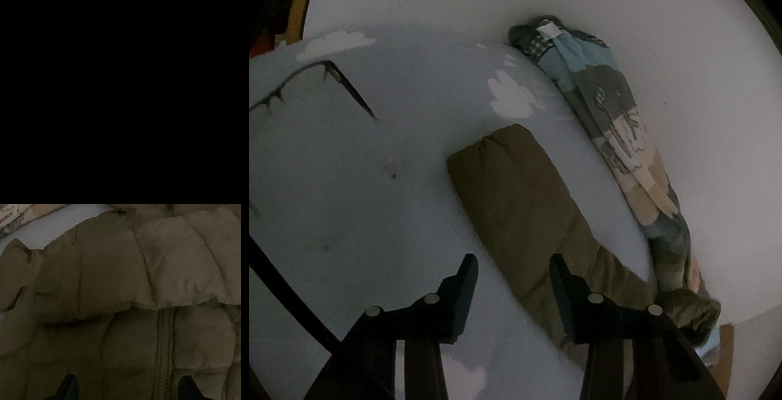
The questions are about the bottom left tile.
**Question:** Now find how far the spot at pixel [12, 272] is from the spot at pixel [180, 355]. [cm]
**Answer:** about 30.3 centimeters

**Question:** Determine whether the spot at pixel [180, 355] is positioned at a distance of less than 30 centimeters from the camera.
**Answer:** yes

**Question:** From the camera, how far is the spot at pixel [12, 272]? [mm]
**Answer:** about 322 millimeters

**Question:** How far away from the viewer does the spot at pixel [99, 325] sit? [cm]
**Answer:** about 19.9 centimeters

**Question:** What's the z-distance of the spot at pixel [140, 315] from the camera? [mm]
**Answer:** about 186 millimeters

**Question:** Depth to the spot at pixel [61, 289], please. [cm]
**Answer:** about 19.6 centimeters

